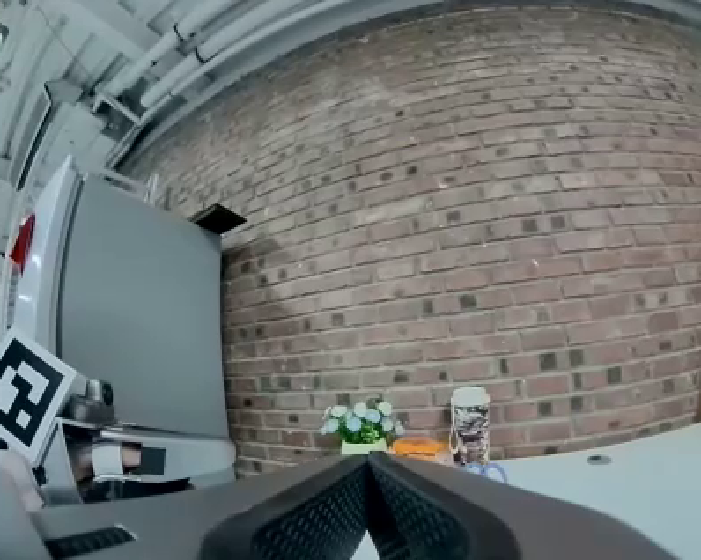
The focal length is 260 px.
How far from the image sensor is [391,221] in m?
0.752

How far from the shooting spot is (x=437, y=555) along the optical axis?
0.156 ft

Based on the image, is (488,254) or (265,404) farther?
(265,404)

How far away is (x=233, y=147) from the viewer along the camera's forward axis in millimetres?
1120

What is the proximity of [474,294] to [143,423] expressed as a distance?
89.8 cm

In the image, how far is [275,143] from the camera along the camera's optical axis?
1.010 m

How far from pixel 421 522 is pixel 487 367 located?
619 mm

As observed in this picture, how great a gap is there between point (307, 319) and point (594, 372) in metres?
0.793

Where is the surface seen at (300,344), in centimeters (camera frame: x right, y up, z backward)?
(-15.4, -19.2, -78.1)

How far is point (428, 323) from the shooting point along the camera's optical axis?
25.70 inches

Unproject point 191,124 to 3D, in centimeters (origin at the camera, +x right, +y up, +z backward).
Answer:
(-92.1, 92.6, -136.3)

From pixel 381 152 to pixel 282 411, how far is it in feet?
2.860

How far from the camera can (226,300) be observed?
93.6 cm

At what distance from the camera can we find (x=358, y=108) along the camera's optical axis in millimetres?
894

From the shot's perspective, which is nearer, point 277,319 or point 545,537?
point 545,537

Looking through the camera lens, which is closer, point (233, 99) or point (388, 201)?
point (388, 201)

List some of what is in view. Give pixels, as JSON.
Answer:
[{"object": "scissors", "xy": [485, 469]}]

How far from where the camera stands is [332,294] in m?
0.774
